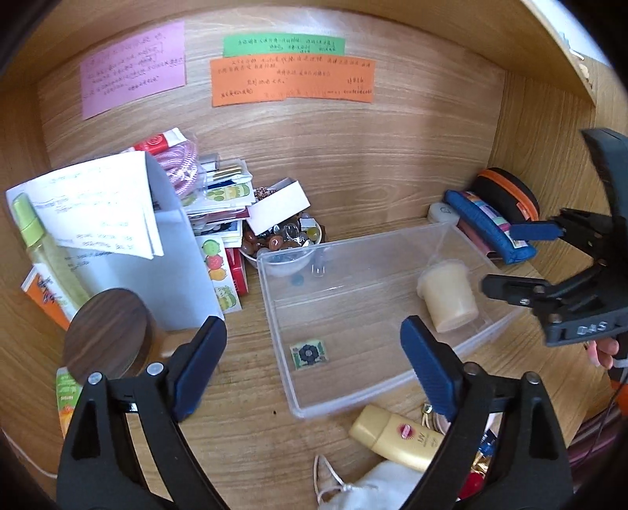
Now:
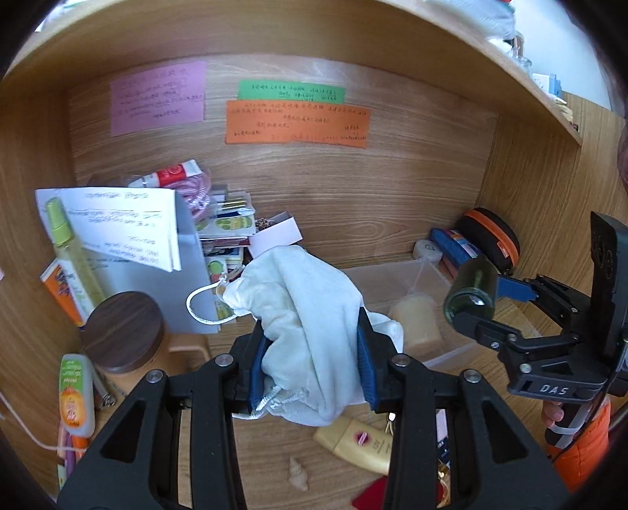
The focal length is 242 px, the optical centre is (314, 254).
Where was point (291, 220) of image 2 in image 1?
[295, 184]
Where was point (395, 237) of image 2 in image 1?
[408, 200]
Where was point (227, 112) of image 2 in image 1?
[212, 73]
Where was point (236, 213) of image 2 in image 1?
[230, 181]
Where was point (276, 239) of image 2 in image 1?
[279, 208]
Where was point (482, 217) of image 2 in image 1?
[499, 177]
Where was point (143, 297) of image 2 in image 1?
[126, 294]
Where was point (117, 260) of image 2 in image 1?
[97, 253]
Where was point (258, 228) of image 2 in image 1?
[257, 198]
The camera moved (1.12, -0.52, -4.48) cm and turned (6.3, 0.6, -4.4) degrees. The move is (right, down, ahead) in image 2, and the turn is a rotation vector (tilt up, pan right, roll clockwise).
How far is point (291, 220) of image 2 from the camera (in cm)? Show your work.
In image 1: (295, 184)
Lens distortion: small
With the camera's turn undone = (295, 184) rotated by (-6.3, -0.6, 4.4) degrees = (297, 211)
Parallax in y = 211 - 220 = -9 px, too small to triangulate
Estimated depth ≈ 31.0 cm
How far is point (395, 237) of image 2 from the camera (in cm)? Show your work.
In image 1: (408, 200)
Lens distortion: too large to triangulate
Estimated depth ≈ 46.6 cm
